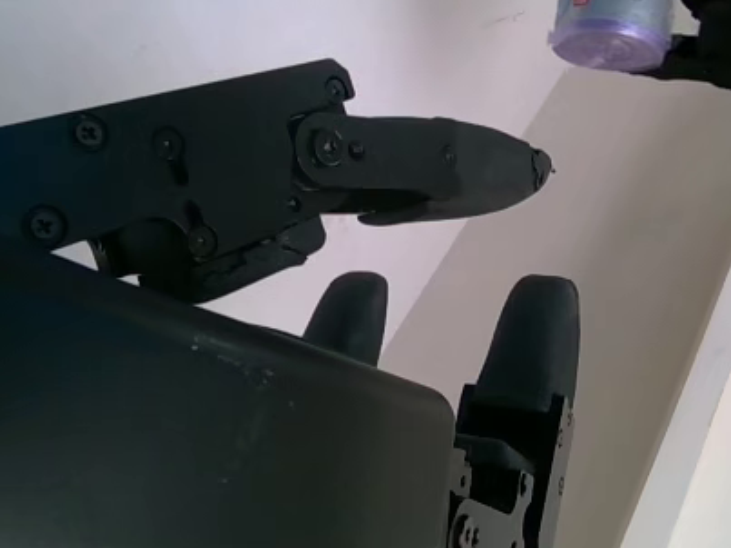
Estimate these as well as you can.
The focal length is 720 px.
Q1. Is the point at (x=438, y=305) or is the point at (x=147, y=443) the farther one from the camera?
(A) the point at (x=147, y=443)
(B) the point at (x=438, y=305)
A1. B

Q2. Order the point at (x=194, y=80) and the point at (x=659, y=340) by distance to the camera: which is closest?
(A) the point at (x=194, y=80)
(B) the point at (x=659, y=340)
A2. A

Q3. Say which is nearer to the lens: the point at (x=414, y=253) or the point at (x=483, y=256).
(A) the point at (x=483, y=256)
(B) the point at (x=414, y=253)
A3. B

